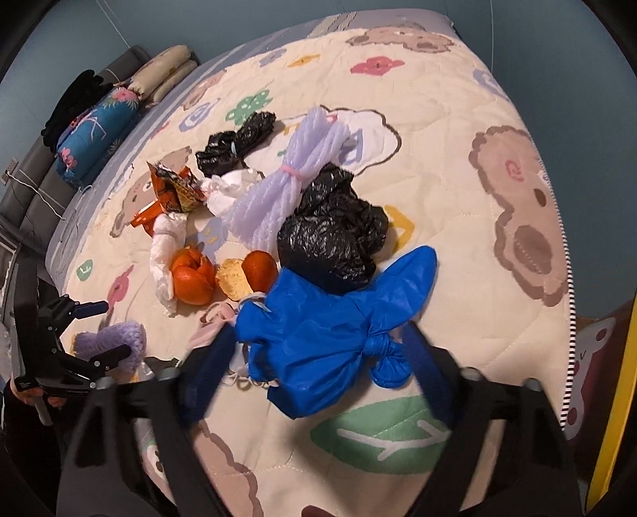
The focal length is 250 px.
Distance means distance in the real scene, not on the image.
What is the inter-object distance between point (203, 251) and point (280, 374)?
0.582ft

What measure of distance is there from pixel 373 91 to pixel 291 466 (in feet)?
1.28

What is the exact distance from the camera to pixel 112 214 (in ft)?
1.29

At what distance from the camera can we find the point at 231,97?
408 millimetres

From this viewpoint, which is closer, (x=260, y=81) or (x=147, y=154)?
(x=260, y=81)

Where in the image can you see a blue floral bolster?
(95,135)

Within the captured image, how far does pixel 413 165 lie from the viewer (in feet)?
0.62

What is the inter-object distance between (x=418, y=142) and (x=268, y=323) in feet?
0.65

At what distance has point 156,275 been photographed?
0.19 m

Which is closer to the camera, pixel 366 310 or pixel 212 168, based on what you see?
pixel 366 310

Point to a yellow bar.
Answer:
(622,404)

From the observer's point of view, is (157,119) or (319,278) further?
(157,119)

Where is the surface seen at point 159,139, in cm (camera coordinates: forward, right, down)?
(48.1, -42.0, -31.0)

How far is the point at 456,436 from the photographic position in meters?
0.04

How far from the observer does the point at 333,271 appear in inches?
5.43

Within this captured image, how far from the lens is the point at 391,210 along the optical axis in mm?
179

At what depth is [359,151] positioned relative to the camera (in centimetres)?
21.8

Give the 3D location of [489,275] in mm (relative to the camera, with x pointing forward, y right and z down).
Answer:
(130, 109, 11)

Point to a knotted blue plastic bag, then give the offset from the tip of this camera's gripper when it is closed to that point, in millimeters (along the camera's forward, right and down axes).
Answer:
[330,330], offset (-7, 4, 1)

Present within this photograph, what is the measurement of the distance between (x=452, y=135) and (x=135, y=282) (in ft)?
1.34
